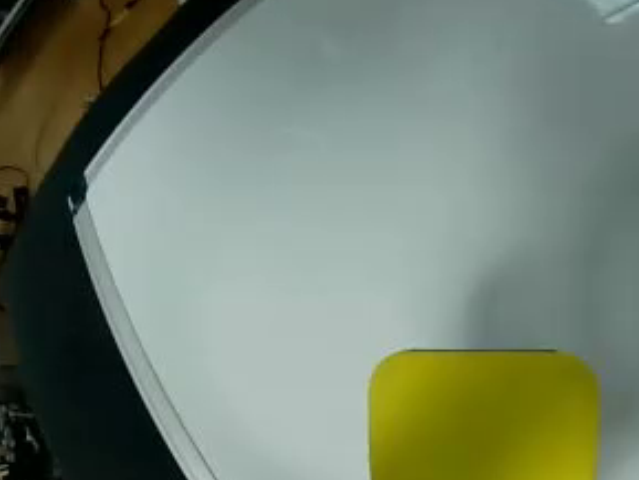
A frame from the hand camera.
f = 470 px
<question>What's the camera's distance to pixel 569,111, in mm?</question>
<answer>162 millimeters</answer>
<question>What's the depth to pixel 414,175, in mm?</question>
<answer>184 millimeters</answer>
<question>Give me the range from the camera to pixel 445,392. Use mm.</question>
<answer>84 millimeters</answer>
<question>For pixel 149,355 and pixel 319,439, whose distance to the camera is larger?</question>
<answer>Pixel 149,355</answer>
